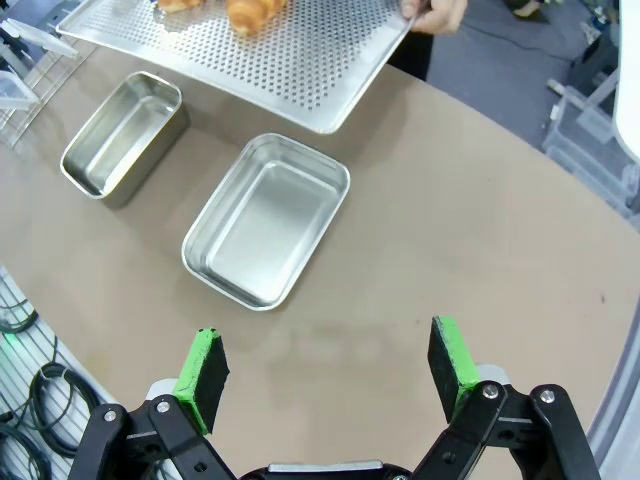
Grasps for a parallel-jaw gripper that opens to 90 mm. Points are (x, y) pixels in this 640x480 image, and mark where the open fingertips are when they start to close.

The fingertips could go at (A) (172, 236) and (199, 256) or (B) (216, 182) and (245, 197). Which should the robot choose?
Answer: B

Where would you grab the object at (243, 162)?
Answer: [[218, 178], [246, 196]]

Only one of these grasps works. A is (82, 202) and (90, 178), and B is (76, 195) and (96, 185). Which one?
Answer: A

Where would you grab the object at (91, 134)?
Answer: [[153, 102], [183, 84]]

